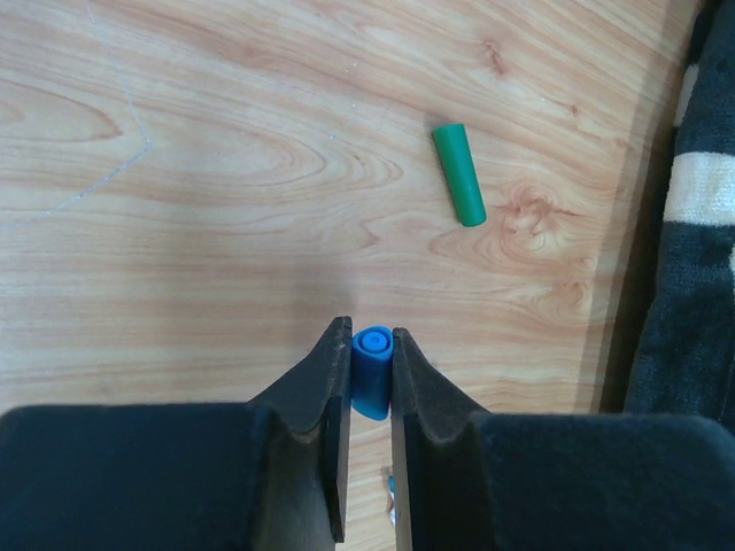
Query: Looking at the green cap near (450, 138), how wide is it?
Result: 1.1 centimetres.
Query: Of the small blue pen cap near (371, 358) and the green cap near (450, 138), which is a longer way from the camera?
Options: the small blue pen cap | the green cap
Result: the green cap
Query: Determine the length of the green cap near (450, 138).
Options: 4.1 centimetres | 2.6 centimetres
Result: 4.1 centimetres
